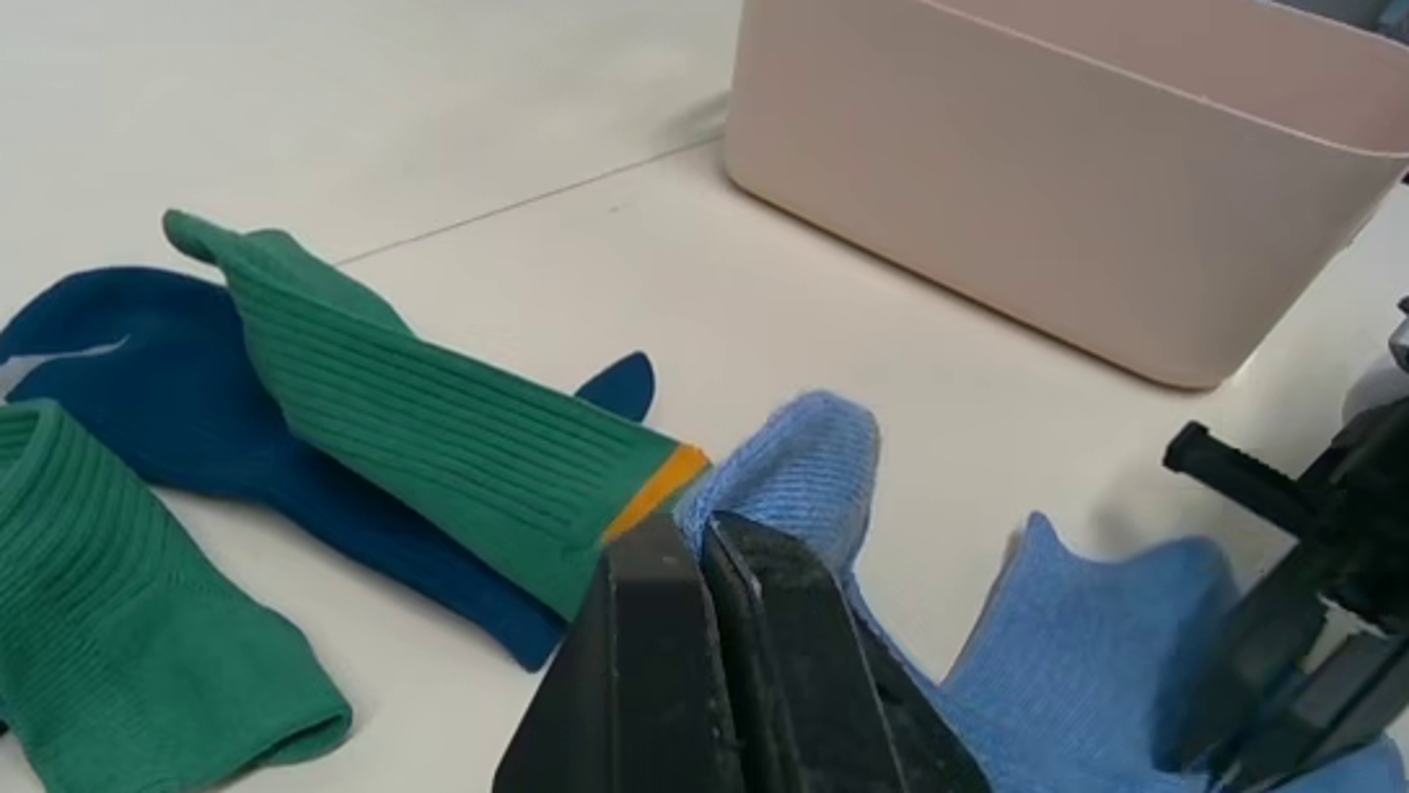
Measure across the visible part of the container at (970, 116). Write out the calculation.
Actual size ≈ 21.7 cm
Edges: (740, 45), (1354, 234)
Size in the image = √((1354 − 740)² + (234 − 45)²) = 642 px
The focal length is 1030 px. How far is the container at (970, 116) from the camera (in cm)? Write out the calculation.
Depth = focal length × actual size / size in the image = 1030 × 21.7 / 642 = 34.8 cm
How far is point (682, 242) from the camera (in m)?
0.396
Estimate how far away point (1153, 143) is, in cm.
32.4
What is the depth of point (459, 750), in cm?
21.3
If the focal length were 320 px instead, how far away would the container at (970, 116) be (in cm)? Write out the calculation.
Depth = focal length × actual size / size in the image = 320 × 21.7 / 642 = 10.8 cm
